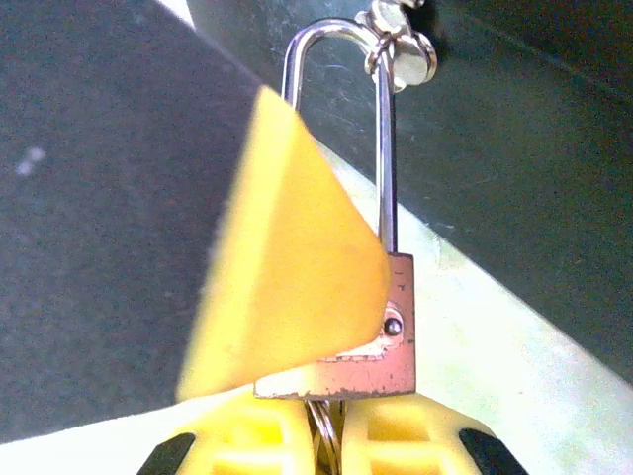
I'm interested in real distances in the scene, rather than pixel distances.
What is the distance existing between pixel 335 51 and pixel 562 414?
12.4cm

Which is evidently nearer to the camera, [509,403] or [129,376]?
[129,376]

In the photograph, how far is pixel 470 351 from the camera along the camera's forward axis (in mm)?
116

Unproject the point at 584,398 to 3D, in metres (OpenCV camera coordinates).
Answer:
(0.075, 0.045, 0.108)

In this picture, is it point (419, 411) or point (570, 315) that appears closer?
point (419, 411)

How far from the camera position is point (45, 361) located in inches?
1.19

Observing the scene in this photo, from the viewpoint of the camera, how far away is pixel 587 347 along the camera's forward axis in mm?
113

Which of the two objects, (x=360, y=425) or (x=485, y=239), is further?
(x=485, y=239)

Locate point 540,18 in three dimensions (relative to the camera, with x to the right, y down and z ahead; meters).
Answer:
(0.039, -0.039, 0.067)

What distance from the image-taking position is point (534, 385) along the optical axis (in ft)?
0.362

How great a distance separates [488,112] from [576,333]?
73mm

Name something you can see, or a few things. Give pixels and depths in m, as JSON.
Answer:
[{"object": "padlock", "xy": [394, 341], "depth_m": 0.066}, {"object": "key", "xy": [327, 440], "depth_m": 0.070}]

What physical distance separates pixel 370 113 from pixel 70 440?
0.441 feet

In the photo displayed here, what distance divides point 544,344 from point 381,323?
79 millimetres

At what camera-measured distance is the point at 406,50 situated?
0.087 meters

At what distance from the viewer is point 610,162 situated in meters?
0.074

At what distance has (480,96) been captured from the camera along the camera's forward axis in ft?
0.287

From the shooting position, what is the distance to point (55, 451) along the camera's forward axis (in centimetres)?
11.0
